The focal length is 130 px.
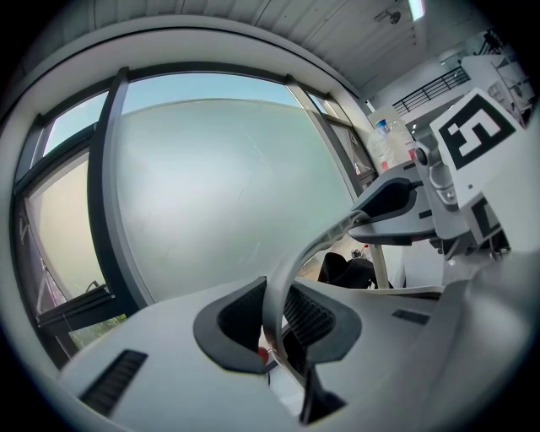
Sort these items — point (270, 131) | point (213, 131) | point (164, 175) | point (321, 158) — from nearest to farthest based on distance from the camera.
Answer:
point (164, 175) < point (213, 131) < point (270, 131) < point (321, 158)

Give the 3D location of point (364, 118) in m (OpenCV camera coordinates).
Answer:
(1.403, -1.447, 1.376)

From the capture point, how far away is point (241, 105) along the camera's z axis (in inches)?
29.89

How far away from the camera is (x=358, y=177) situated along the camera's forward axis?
3.645 feet

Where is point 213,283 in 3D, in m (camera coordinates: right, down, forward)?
(-0.246, 0.298, 0.482)

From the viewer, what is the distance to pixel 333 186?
3.355ft

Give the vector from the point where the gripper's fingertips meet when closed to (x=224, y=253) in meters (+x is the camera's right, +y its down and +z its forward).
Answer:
(-0.216, 0.118, 0.421)

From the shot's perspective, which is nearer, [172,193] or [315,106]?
[172,193]

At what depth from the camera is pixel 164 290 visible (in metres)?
0.383

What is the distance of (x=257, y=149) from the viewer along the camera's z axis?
734mm

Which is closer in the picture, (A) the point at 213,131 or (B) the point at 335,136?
(A) the point at 213,131

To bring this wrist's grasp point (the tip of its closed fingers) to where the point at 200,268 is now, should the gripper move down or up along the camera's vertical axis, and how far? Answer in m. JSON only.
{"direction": "down", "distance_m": 0.174}

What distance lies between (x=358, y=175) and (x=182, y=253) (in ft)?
5.096

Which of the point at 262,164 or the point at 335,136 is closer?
the point at 262,164

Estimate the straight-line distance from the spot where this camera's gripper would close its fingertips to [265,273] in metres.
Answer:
0.541

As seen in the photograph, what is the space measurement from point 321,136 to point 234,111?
0.897 meters

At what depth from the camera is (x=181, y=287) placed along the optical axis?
0.420m

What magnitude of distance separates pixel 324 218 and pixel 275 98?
1233mm

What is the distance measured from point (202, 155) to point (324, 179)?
891mm

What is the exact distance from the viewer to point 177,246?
449mm

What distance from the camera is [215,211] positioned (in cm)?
55.3

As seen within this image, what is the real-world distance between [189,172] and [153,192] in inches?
7.34

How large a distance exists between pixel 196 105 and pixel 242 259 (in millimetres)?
974

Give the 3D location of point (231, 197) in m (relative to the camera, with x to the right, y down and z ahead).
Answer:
(-0.193, -0.087, 0.601)

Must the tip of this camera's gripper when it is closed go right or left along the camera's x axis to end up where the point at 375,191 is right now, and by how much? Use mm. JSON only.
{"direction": "right", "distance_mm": 121}

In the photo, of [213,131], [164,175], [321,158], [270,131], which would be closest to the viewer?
[164,175]

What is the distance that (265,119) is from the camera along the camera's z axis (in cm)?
83.0
